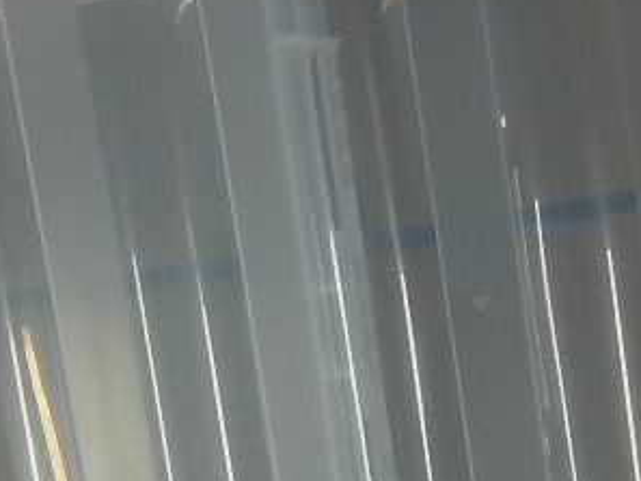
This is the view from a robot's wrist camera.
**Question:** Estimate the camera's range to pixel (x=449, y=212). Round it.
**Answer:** About 48 centimeters

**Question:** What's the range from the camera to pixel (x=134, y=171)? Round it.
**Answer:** About 48 centimeters

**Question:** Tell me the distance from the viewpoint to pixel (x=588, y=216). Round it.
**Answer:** About 48 centimeters

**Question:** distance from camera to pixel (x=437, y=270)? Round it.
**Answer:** About 48 centimeters

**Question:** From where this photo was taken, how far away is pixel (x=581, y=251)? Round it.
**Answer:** About 48 centimeters

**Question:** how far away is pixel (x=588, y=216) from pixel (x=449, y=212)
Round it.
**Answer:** About 7 centimeters

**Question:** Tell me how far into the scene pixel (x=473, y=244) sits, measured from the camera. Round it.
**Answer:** About 48 centimeters

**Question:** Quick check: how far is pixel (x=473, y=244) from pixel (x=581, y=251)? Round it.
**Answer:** About 5 centimeters

